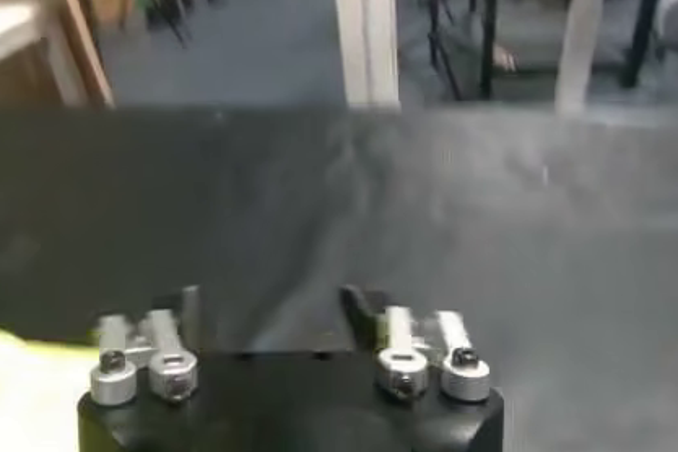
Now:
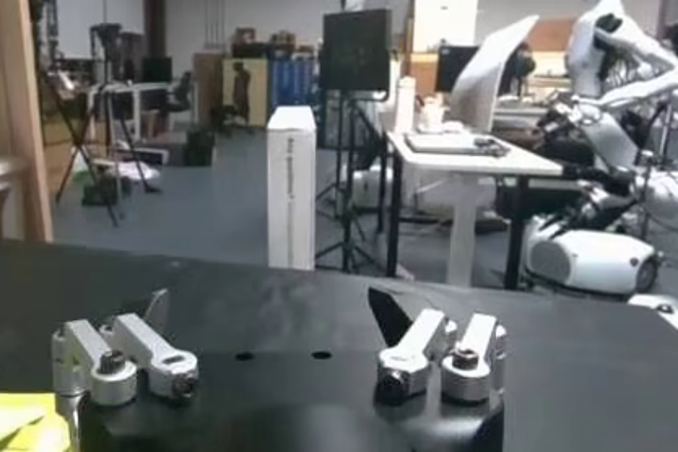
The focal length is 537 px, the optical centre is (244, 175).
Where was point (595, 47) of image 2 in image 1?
out of view
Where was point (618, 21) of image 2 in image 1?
out of view
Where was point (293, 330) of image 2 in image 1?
[371, 203]
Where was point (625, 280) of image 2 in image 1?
out of view
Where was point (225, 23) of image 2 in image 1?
out of view
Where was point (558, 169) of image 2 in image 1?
out of view
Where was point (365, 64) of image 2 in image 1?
out of view
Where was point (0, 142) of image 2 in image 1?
out of view
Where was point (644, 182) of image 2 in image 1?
out of view
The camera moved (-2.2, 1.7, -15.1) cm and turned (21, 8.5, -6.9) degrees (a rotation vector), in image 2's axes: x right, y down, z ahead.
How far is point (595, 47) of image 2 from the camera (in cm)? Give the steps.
In image 1: out of view, so can't triangulate
Depth ≈ 243.2 cm
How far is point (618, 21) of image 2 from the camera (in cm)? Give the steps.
In image 1: out of view, so can't triangulate
Depth ≈ 230.0 cm
